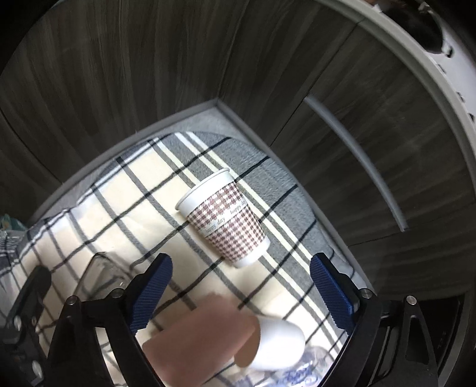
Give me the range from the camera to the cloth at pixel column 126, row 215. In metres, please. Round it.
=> 0.20 m
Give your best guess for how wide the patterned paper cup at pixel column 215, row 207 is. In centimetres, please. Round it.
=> 6 cm
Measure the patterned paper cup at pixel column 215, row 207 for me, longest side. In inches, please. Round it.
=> 4 in
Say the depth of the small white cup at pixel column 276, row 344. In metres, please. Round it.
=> 0.14 m
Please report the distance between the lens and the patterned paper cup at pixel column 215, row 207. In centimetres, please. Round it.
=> 17 cm
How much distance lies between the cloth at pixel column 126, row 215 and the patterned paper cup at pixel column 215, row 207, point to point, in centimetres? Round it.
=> 13 cm
